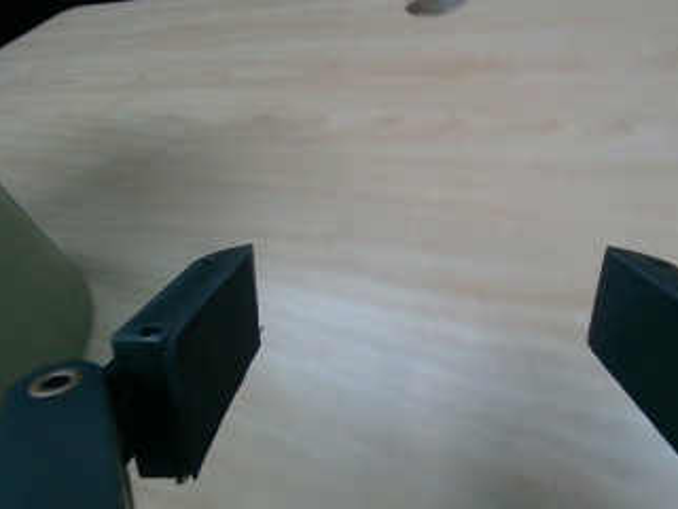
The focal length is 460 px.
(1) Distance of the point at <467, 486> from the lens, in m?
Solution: 0.132 m.
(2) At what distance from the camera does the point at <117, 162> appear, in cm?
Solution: 32.3 cm.
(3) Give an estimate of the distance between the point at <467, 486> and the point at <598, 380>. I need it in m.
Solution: 0.054 m.
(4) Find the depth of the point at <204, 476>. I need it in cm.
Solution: 15.8 cm.
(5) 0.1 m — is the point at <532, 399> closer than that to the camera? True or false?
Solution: False.
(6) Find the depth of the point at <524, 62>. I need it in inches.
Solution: 10.7 in.
